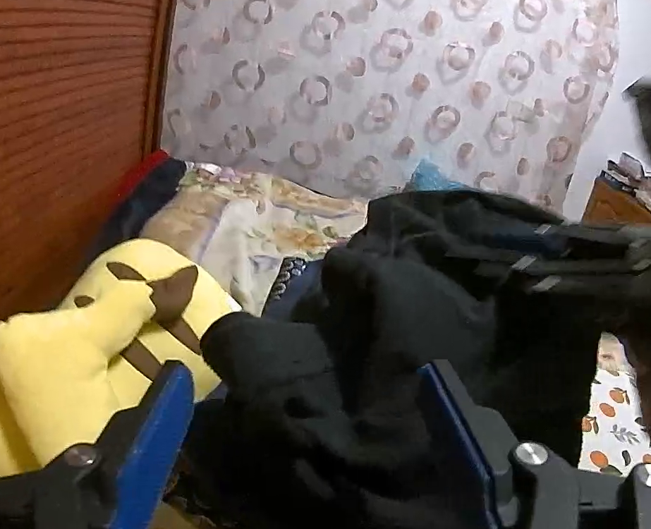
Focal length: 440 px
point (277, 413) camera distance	14.1 cm
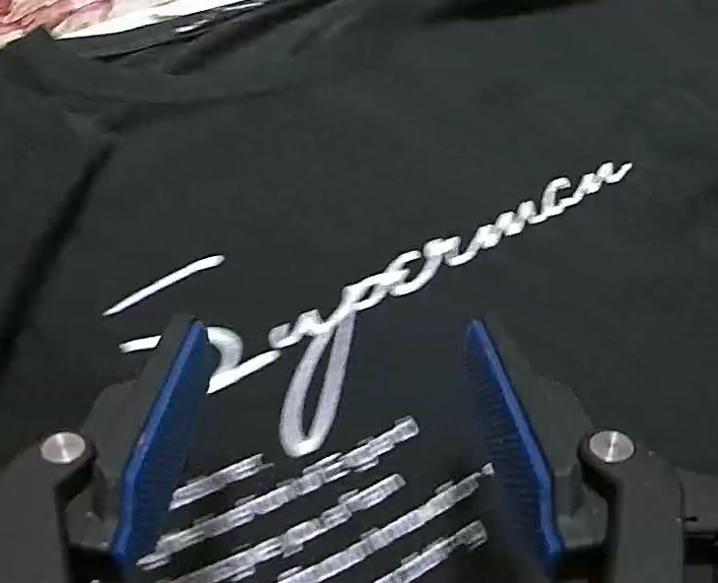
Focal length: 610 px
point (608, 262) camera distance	17.8 cm
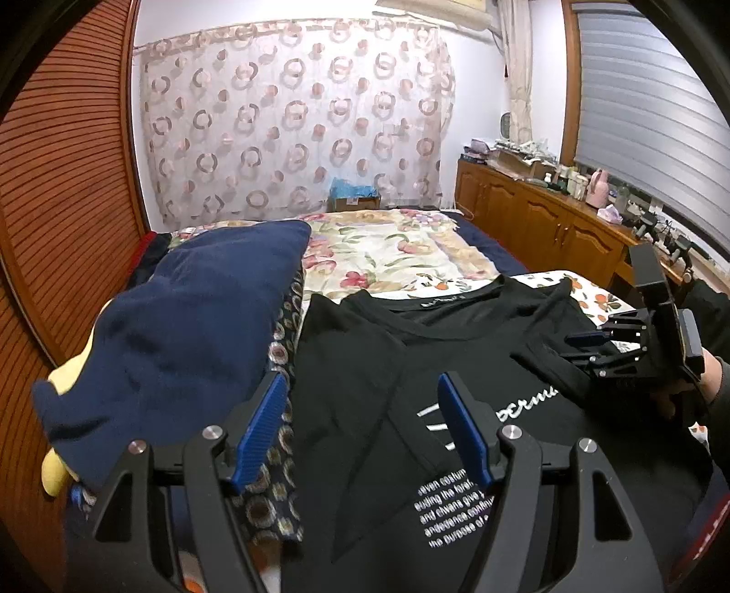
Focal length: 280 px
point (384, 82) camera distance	150.2 cm
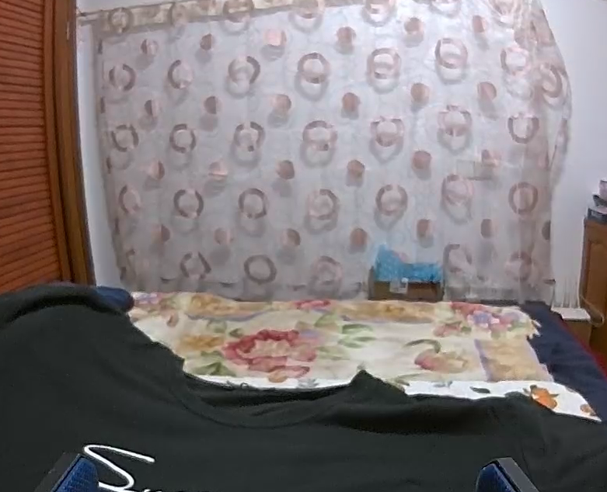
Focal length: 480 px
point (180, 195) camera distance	227.2 cm
